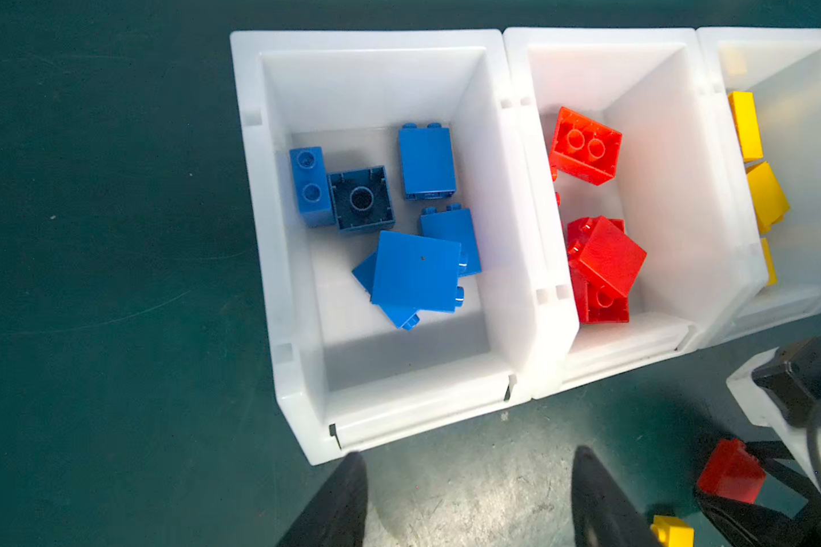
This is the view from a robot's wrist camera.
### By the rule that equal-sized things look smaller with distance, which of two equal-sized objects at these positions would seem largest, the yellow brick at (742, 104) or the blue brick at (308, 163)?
the blue brick

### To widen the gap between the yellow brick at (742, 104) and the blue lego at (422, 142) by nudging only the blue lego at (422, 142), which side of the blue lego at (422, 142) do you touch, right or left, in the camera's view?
right

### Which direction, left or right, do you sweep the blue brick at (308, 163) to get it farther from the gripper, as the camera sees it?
left

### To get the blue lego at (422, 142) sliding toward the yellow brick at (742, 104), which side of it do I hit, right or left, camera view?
left

